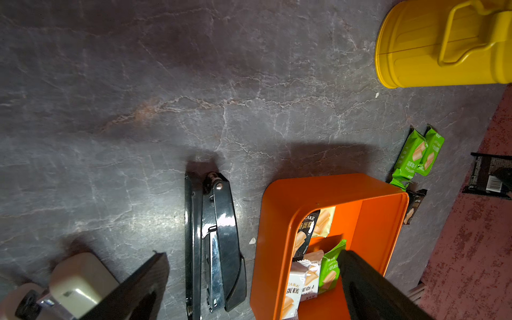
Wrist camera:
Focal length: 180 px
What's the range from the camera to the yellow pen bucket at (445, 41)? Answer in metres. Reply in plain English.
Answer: Depth: 0.159 meters.
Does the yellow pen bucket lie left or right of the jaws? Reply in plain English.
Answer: I'm going with right.
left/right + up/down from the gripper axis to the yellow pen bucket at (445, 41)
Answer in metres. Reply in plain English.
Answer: Shift 0.170 meters right and 0.103 meters up.
